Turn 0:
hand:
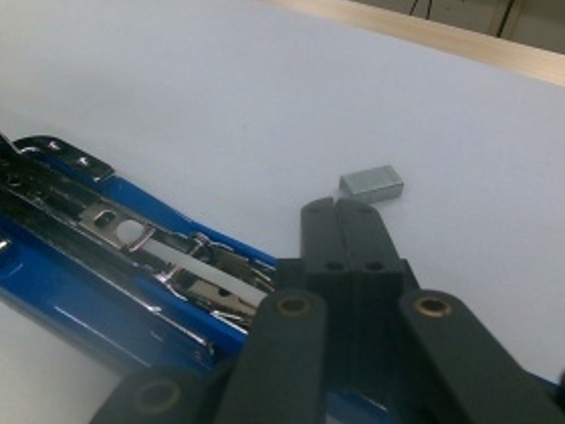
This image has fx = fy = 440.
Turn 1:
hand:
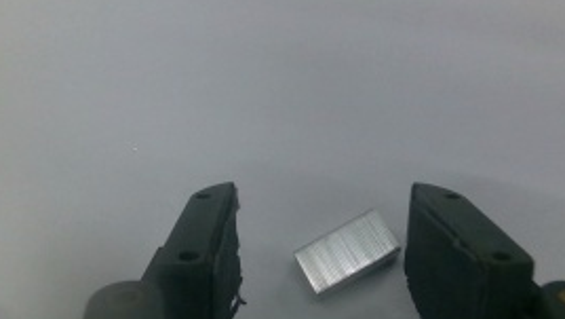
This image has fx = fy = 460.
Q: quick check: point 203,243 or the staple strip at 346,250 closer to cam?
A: Point 203,243.
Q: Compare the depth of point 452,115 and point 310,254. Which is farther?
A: Point 452,115.
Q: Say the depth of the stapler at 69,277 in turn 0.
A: 138 mm.
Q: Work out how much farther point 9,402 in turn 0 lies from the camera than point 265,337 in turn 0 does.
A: 61 mm.
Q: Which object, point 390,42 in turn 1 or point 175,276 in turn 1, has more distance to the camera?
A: Point 390,42 in turn 1.
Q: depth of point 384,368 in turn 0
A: 78 mm.
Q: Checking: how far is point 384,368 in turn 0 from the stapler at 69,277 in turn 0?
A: 104 mm.
